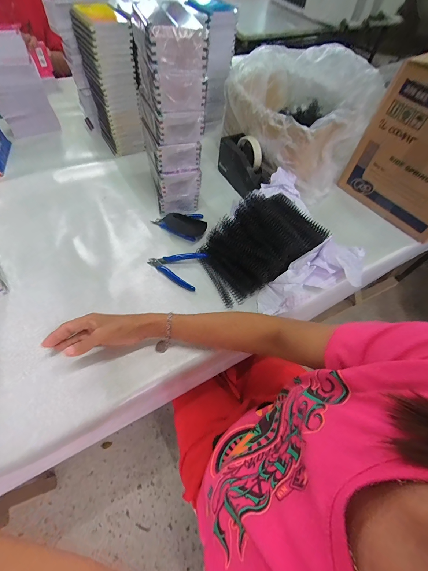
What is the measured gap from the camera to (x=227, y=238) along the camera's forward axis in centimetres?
53.8

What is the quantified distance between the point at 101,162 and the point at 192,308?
0.495m

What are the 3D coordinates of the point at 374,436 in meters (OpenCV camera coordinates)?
(0.120, 0.113, 0.195)

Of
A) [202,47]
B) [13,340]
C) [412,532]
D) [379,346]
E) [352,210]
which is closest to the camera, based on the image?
[412,532]

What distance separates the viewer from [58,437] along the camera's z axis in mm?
378

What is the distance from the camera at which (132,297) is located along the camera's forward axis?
1.711 ft

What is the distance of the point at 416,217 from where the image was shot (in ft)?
1.992

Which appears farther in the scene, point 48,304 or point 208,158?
point 208,158

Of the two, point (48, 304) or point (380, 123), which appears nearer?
point (48, 304)

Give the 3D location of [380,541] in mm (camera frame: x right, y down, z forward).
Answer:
(96, 148, 150)

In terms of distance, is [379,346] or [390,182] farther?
[390,182]

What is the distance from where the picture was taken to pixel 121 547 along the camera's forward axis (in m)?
0.870

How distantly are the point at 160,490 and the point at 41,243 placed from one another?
37.47 inches

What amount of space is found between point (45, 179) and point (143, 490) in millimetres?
1078

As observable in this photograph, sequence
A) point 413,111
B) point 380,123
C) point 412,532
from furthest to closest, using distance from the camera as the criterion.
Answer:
point 380,123, point 413,111, point 412,532

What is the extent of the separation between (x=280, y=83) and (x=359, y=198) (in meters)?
0.379

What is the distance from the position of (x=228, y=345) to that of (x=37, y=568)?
1.086 feet

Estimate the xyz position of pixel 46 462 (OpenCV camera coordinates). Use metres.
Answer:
(-0.246, 0.261, 0.383)

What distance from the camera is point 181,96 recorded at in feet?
1.474

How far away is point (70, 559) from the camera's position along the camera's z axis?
0.292 meters

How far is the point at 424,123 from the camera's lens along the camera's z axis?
533mm

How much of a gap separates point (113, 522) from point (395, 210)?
4.254 feet

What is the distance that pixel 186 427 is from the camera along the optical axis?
1.902ft
